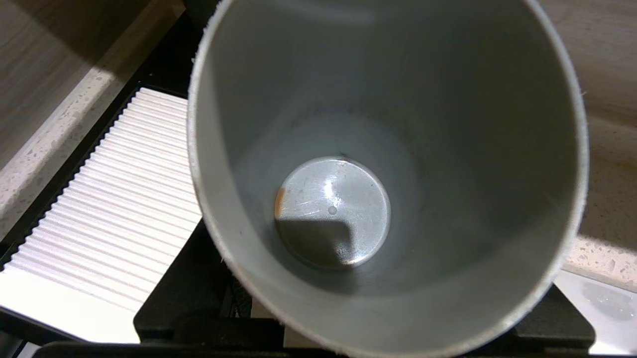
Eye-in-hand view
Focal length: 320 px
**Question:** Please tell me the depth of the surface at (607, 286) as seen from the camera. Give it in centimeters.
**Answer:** 25.2 cm

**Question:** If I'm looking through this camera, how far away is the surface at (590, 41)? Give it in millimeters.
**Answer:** 218 mm

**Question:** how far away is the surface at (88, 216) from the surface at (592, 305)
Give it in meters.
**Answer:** 0.385 m

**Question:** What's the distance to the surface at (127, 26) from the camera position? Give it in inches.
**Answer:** 10.7 in

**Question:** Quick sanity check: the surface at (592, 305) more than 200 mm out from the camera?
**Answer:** Yes

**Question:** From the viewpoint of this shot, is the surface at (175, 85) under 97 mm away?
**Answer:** No

